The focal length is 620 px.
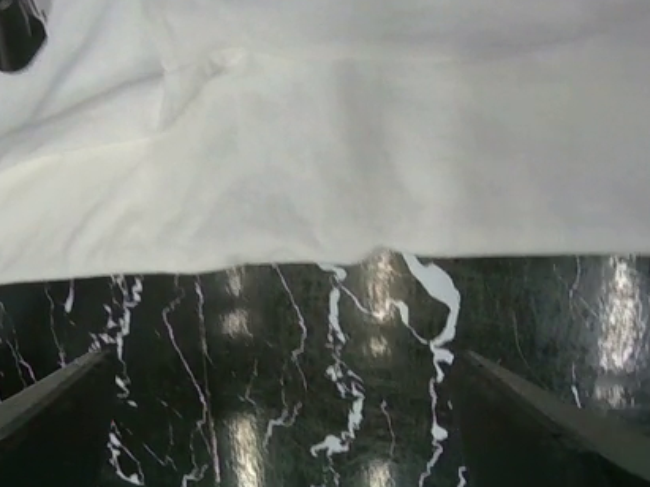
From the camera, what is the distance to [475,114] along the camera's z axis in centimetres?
22.4

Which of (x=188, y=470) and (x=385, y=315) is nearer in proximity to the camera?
(x=385, y=315)

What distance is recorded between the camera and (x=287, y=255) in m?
0.278

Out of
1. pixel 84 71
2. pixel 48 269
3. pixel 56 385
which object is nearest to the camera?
pixel 56 385

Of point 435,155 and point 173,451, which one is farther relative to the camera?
point 173,451

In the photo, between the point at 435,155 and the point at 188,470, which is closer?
the point at 435,155

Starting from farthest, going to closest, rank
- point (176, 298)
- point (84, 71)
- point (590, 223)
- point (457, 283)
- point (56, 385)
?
1. point (176, 298)
2. point (84, 71)
3. point (457, 283)
4. point (590, 223)
5. point (56, 385)

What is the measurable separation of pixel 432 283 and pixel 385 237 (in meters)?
0.026

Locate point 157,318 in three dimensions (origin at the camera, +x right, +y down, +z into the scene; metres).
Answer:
(-0.091, 0.041, 0.330)

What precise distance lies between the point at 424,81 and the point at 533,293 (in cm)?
8.8

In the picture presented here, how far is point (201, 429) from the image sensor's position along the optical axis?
341 mm

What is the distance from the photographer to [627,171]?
0.682 feet

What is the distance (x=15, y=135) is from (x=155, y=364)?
0.146 metres

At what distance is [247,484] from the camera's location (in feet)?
1.108

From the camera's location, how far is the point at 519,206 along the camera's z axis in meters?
0.226

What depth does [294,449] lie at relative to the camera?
0.314 meters

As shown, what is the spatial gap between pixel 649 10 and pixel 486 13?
1.88 inches

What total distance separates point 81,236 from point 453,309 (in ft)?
0.664

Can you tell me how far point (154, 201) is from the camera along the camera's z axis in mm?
299

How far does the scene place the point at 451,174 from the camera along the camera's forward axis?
9.22 inches

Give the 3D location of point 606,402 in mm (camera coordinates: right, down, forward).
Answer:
(105, 60, 234)

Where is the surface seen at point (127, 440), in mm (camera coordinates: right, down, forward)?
(-124, 124, 376)
